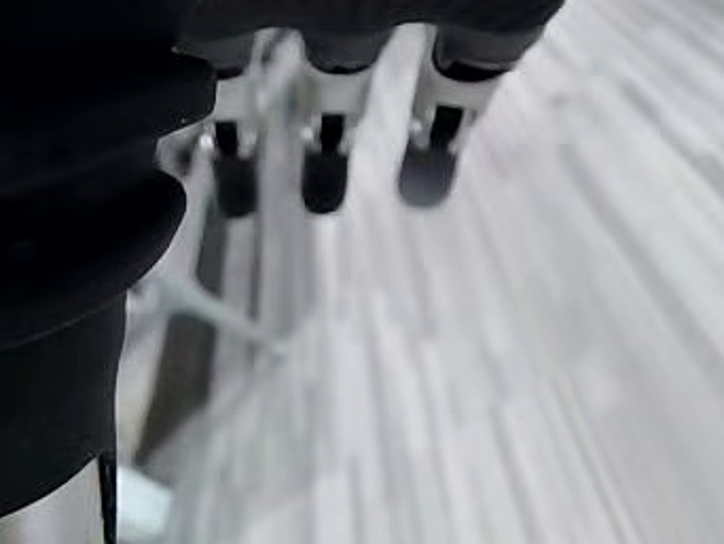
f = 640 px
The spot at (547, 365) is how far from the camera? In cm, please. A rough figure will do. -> It's about 90 centimeters away.
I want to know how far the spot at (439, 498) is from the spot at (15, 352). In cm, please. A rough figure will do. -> About 92 centimeters, straight-line.
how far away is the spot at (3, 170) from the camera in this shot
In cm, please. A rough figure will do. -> The depth is 5 centimeters.
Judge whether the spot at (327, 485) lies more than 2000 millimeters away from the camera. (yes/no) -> no
